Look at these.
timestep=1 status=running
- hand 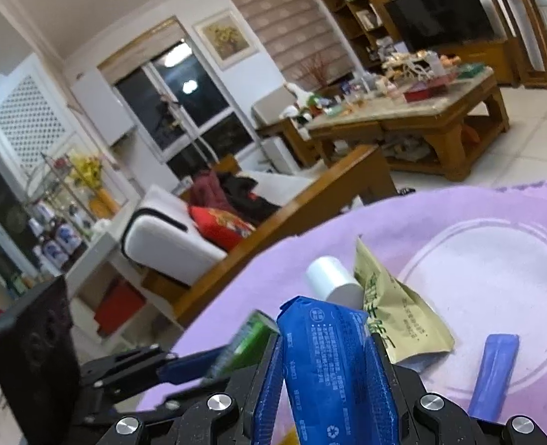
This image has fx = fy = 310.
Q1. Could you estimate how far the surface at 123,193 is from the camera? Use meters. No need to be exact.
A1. 2.1

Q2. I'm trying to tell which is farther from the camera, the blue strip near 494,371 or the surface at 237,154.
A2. surface at 237,154

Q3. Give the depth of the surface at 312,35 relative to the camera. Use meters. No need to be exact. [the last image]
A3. 3.7

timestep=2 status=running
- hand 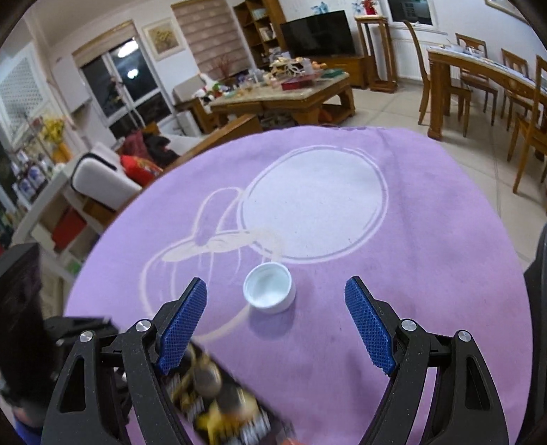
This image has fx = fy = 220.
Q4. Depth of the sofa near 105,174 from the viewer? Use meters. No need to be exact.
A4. 0.7

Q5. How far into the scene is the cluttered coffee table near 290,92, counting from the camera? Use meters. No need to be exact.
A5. 1.5

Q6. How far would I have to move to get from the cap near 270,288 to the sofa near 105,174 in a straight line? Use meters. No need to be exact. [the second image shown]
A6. 0.9

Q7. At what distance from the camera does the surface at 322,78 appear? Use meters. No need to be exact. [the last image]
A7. 1.6

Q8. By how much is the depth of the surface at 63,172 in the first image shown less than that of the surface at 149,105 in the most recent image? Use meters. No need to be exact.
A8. 1.4

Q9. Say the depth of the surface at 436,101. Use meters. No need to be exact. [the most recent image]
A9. 1.1

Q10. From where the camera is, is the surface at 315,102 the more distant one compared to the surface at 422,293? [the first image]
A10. Yes.

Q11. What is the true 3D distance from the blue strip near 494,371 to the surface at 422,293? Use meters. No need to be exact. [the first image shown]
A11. 0.1

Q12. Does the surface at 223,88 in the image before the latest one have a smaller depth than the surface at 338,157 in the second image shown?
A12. No.

